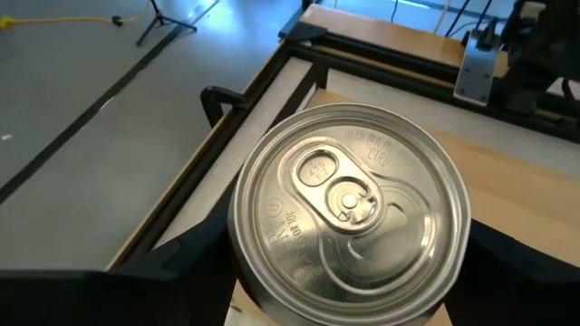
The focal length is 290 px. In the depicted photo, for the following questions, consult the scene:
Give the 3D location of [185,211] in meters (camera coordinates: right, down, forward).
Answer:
(-0.135, 0.057, 0.368)

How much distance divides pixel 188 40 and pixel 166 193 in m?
1.868

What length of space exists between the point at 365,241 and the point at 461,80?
49.7 centimetres

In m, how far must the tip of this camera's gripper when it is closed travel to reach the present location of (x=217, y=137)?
0.339

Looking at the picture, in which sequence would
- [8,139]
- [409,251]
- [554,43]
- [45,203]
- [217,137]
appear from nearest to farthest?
[409,251] < [554,43] < [217,137] < [45,203] < [8,139]

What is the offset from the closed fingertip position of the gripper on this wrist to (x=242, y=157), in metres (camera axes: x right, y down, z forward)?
(-0.080, -0.031, 0.302)

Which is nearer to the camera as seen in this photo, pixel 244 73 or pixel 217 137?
pixel 217 137

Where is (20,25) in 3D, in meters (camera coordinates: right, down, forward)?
(-1.897, -0.978, 2.031)

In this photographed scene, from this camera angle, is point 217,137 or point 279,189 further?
point 217,137

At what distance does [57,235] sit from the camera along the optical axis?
1.252 metres

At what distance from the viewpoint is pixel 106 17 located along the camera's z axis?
2.069 meters

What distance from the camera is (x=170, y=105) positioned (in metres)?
1.629

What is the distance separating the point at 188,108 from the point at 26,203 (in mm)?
860

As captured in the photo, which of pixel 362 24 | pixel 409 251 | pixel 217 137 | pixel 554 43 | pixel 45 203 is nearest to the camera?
pixel 409 251

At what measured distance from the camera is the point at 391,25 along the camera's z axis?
1.854 ft

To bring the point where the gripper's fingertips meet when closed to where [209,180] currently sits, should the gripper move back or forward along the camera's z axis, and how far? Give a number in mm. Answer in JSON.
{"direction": "forward", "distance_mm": 282}

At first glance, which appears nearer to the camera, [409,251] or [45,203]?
[409,251]

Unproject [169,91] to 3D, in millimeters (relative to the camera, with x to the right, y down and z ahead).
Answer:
(-708, -433, 1688)

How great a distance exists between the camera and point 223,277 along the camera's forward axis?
0.276 feet

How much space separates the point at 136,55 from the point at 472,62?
195.7 centimetres

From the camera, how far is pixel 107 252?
3.984ft

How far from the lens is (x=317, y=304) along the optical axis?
5.9cm

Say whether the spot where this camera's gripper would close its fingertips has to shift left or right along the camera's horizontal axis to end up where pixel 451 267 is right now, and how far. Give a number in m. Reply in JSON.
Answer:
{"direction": "right", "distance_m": 0.028}

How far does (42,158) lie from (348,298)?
190.0 cm

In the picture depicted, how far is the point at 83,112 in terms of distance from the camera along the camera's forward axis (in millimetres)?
1613

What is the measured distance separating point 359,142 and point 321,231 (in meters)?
0.024

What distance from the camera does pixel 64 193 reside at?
1358mm
